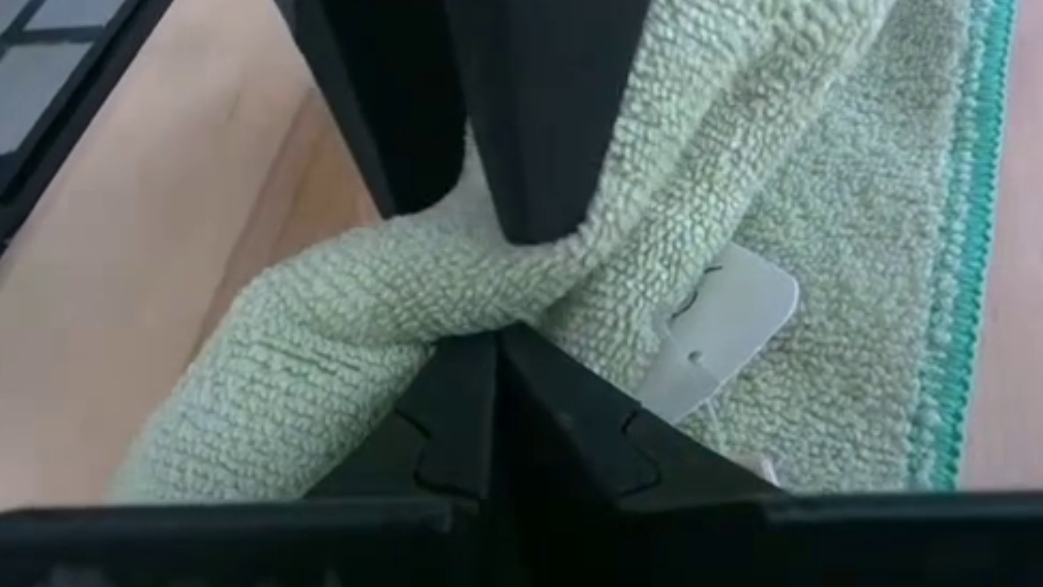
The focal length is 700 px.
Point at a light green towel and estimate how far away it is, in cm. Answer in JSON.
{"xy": [767, 52], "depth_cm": 9.9}
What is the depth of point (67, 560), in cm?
3.3
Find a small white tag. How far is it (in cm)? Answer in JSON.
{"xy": [737, 309], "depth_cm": 10.5}
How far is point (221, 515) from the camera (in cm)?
3.4
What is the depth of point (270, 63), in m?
0.168
